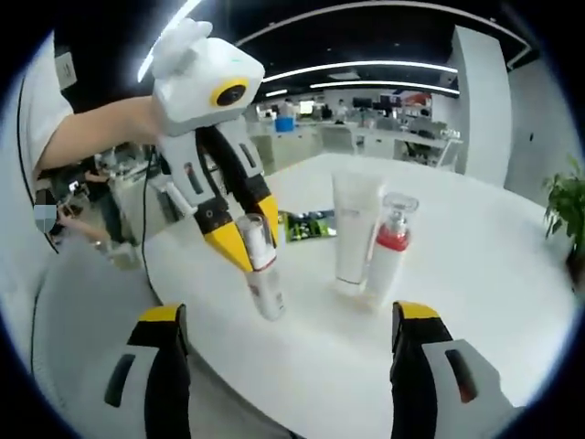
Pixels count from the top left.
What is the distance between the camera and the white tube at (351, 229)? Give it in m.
0.223 meters
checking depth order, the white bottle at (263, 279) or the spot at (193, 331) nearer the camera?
The white bottle at (263, 279)
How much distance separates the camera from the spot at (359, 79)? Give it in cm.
375.5 centimeters
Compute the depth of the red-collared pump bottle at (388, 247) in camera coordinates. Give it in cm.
18.6 centimeters
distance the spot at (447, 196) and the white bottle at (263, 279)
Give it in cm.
70.6 centimeters
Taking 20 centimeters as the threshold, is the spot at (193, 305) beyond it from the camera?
Yes
